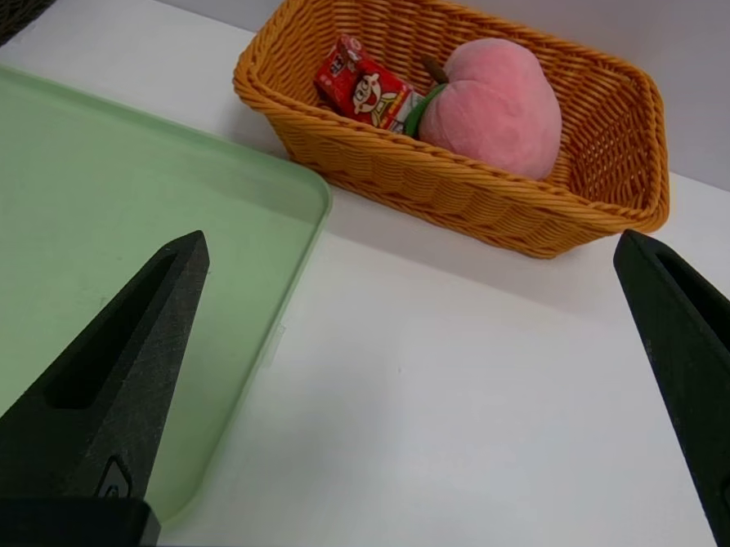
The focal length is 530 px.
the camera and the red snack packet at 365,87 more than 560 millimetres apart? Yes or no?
no
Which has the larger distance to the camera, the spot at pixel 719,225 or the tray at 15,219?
the spot at pixel 719,225
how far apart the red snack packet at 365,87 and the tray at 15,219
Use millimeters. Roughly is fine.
approx. 258 millimetres
